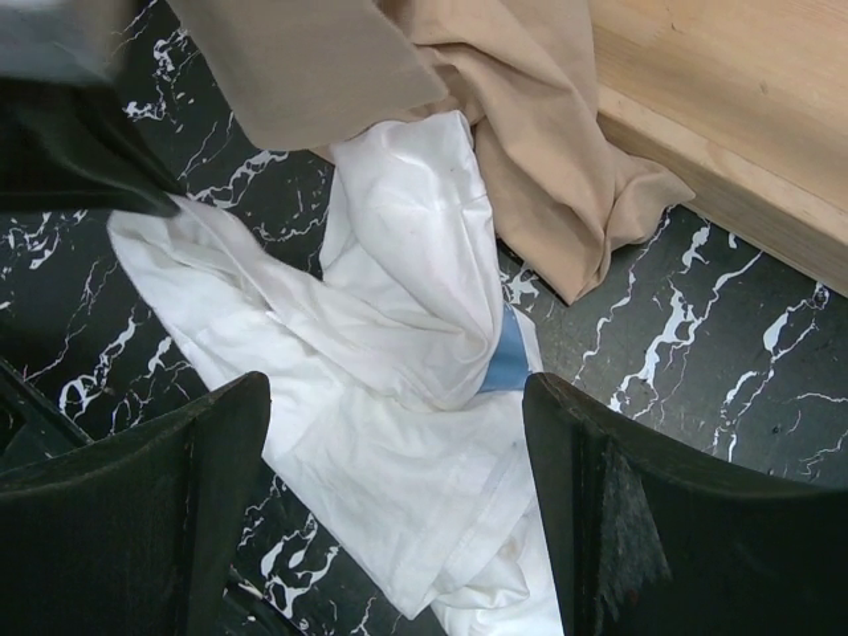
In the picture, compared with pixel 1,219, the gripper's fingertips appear lower.
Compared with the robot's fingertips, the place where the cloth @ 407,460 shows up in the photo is lower.
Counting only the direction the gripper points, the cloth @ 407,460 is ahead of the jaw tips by 38mm.
